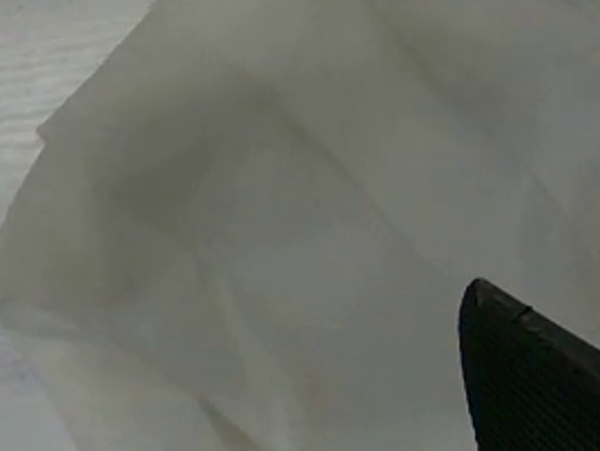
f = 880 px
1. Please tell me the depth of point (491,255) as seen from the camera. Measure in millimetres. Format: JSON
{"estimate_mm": 248}
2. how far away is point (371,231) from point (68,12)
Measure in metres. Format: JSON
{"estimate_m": 0.102}
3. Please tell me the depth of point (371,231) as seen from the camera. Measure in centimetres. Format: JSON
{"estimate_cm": 24.5}
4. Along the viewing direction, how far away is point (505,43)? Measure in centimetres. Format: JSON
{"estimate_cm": 23.6}
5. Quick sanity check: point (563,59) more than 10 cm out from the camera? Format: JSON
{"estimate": true}
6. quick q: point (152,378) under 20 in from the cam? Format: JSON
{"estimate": true}
